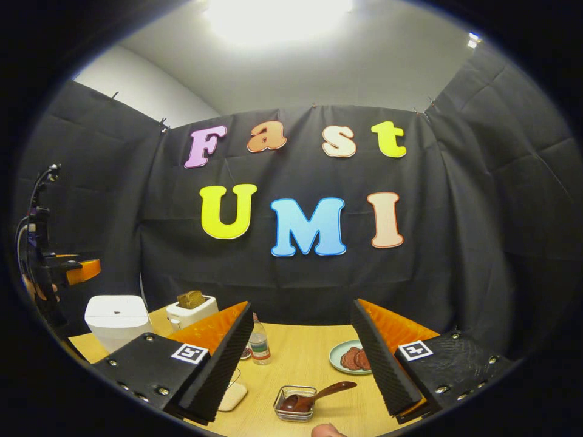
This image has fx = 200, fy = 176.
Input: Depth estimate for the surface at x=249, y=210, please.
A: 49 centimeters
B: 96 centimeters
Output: B
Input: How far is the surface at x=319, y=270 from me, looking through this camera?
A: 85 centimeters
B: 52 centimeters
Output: A
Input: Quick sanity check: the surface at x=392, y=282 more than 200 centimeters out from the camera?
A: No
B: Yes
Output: A
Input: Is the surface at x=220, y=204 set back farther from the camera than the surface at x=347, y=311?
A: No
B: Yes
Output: B
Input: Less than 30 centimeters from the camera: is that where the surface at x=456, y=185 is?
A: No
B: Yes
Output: A
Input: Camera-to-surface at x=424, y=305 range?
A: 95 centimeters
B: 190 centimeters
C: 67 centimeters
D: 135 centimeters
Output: C
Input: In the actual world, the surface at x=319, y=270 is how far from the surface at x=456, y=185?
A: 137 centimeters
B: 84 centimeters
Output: B
